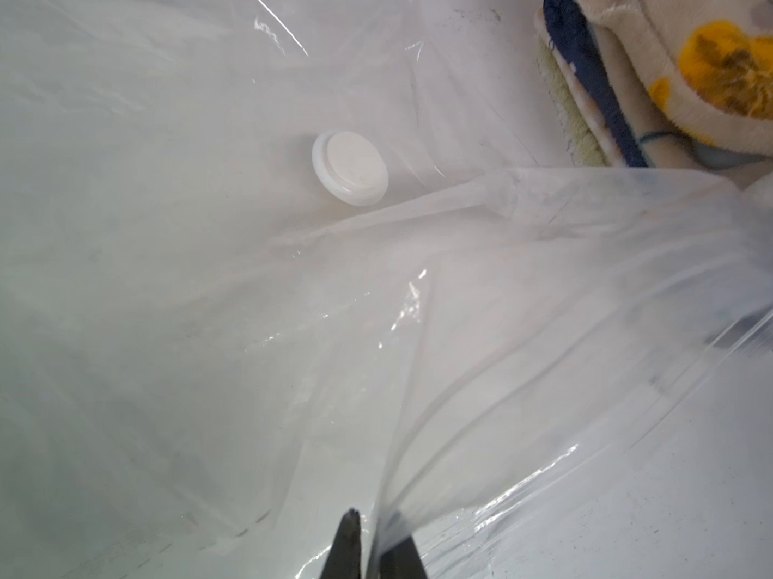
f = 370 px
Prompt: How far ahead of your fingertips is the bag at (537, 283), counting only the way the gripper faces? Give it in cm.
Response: 21.5

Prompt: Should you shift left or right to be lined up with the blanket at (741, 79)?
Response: right

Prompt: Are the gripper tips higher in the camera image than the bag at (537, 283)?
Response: Nope

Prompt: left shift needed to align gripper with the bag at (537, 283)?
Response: Nope

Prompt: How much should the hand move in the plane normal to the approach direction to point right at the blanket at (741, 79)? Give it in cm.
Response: right by 28.6; up by 11.8

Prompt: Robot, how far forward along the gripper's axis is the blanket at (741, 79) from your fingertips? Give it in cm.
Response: 27.4

